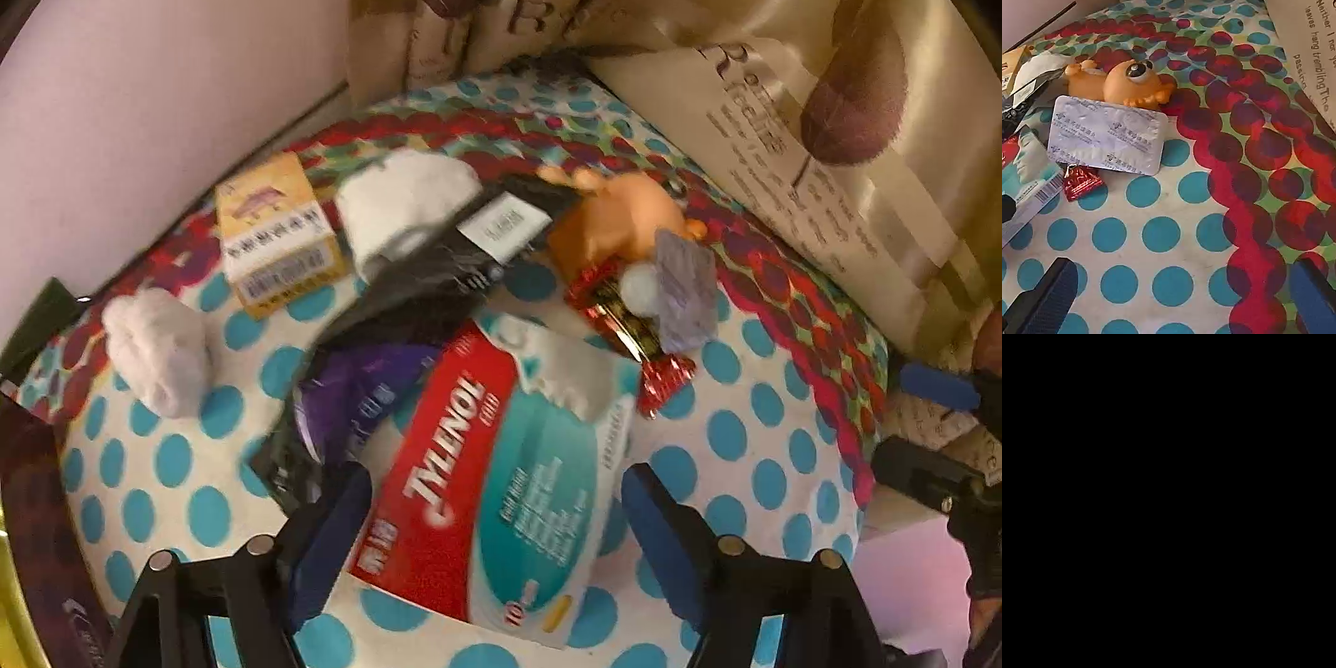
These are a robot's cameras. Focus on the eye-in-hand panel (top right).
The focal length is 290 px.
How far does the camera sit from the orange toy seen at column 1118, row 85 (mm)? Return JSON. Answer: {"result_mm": 196}
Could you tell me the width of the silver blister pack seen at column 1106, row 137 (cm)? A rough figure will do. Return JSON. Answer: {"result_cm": 4}
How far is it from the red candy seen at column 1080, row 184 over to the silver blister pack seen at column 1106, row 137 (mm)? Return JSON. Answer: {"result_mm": 39}
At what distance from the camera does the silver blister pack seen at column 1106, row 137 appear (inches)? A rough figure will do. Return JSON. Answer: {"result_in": 7}
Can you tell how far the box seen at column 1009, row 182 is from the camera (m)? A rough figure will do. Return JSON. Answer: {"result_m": 0.19}
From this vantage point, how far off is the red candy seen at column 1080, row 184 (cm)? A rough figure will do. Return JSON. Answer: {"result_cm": 20}
